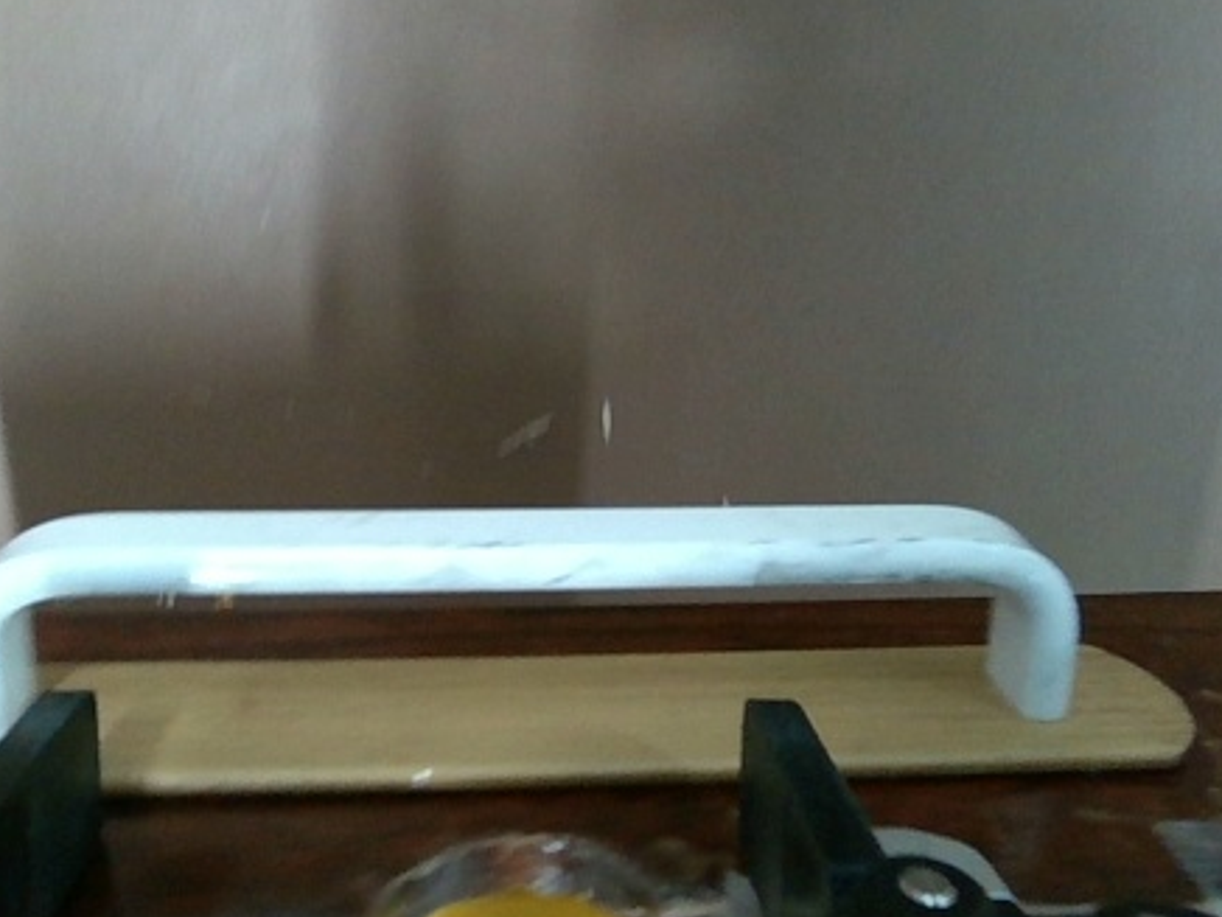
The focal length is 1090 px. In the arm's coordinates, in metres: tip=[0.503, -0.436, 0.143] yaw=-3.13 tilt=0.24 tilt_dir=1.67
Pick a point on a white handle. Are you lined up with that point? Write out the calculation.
White handle: at (861, 548)
Where the gripper would land: (419, 725)
Gap right in the picture ≈ 0.065 m
Gap up in the picture ≈ 0.026 m
Picture right, in the arm's axes = (cos(yaw), sin(yaw)) = (cos(-3.13), sin(-3.13)) = (-1.000, -0.012)
Picture up, in the arm's axes = (-sin(yaw), cos(yaw)) = (0.012, -1.000)
Move = gap right * picture right + gap up * picture up = 0.065 * (-1.000, -0.012) + 0.026 * (0.012, -1.000) = (-0.065, -0.027) m
Goal = tip + move = (0.503, -0.436) + (-0.065, -0.027) = (0.438, -0.463) m
Distance to move = sqrt((-0.065)^2 + (-0.027)^2) = 0.070 m
Lined up (within 0.02 m)? 0.070 >= 0.02, so no
